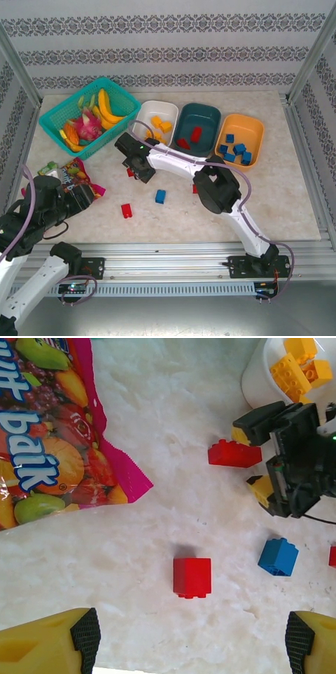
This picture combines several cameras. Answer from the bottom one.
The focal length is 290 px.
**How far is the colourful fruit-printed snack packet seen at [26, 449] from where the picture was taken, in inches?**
9.0 inches.

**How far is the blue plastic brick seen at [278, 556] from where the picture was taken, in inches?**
14.5 inches.

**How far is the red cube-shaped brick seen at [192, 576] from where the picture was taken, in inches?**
12.1 inches.

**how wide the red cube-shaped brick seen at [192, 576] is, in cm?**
4.3 centimetres.

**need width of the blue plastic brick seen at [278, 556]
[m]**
0.044 metres.

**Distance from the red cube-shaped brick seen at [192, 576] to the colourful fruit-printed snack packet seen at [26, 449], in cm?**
19.4 centimetres.

